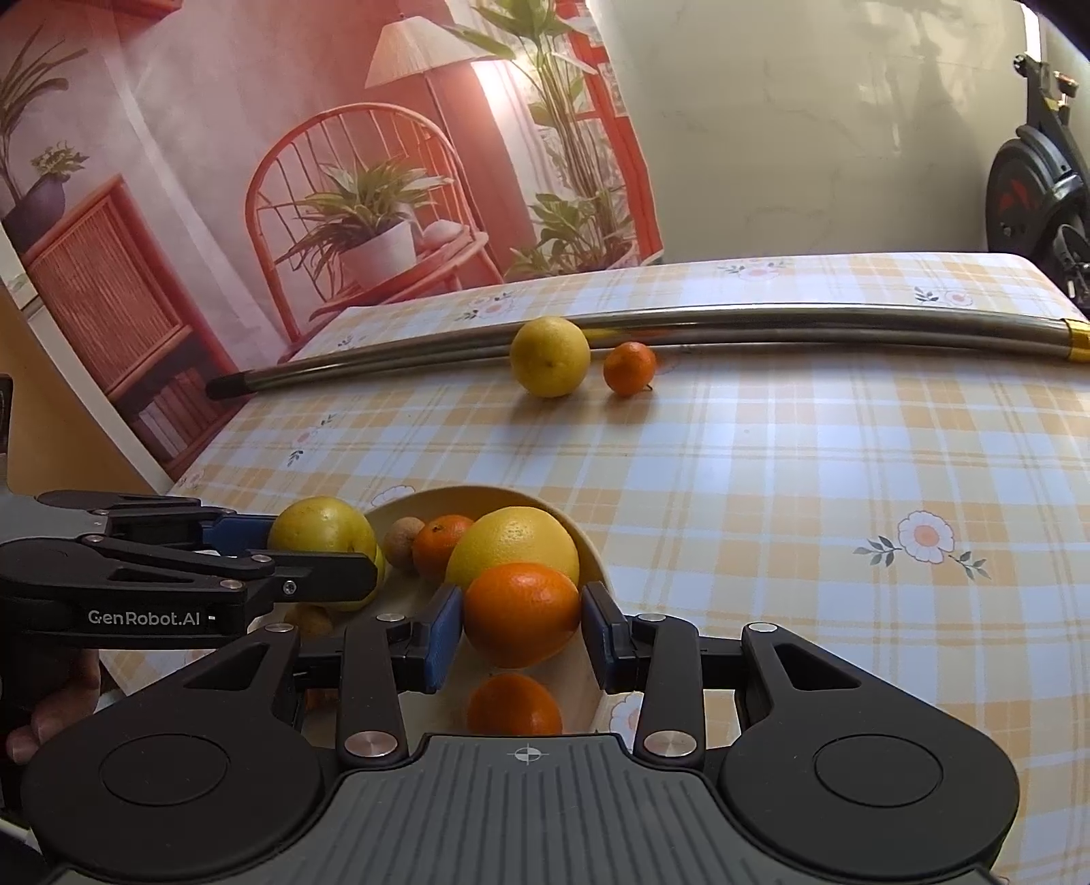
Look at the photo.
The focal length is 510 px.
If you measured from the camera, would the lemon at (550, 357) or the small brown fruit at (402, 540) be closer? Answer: small brown fruit
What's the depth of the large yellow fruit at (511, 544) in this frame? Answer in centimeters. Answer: 20
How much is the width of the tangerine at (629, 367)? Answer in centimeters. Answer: 4
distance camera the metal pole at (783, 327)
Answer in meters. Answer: 0.30
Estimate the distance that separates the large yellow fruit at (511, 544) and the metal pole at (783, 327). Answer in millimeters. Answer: 242
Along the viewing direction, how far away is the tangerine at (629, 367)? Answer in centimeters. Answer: 31
